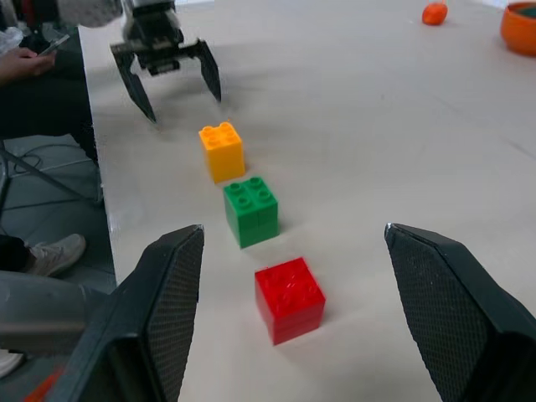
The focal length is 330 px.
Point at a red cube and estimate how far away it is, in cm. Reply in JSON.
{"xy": [288, 299], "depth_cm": 17.4}
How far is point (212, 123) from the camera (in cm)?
36.1
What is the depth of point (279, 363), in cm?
18.4
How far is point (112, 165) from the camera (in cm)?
31.6
